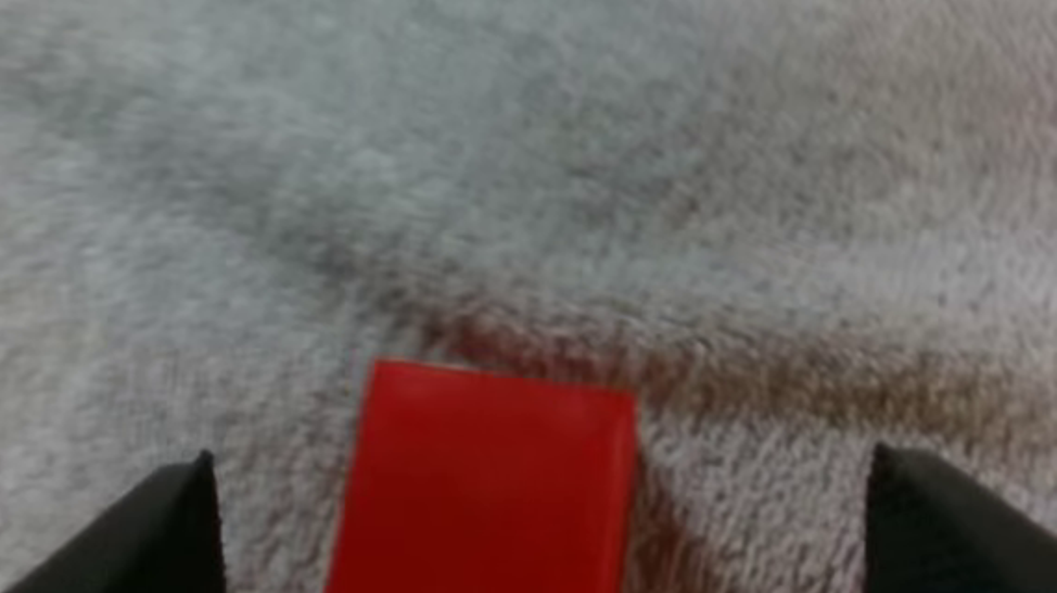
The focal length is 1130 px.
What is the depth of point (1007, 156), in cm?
19.8
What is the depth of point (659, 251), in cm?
20.1
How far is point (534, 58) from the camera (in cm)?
21.8
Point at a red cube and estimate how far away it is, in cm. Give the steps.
Pixel: (486, 519)
Edges: (346, 498), (623, 536)
Apparent span = √((623 − 346)² + (536 − 498)²) = 280 px
Physical span ≈ 3.8 cm
Depth = focal length × physical span ÷ apparent span = 1130 × 3.8 ÷ 280 = 15.3 cm
